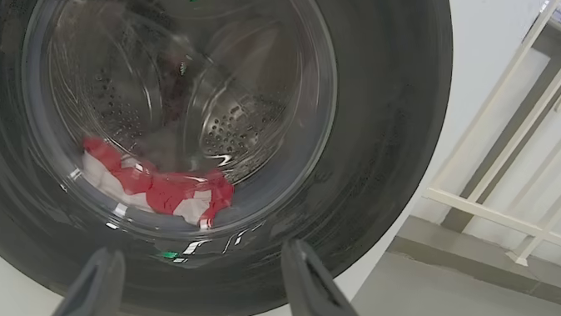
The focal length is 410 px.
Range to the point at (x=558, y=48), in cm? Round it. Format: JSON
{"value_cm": 132}
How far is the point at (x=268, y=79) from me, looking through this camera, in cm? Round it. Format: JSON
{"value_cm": 41}
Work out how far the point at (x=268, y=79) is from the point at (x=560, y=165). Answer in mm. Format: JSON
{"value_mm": 1463}
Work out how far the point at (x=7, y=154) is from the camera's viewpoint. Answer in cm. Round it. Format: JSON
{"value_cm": 33}
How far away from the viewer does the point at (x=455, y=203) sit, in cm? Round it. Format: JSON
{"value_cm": 150}
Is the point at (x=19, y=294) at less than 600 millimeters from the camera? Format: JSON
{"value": true}
